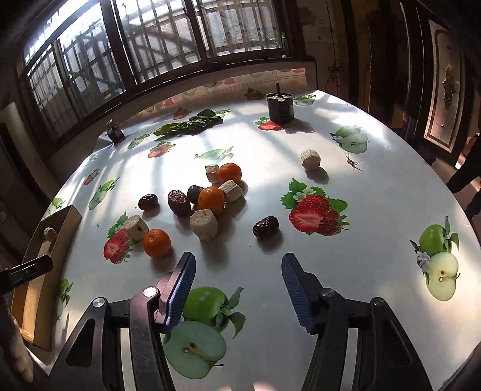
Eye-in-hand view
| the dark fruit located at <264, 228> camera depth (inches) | 7 |
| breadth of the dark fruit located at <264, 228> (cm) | 3 |
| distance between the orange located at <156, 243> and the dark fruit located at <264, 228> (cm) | 11 |
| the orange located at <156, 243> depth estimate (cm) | 18 |
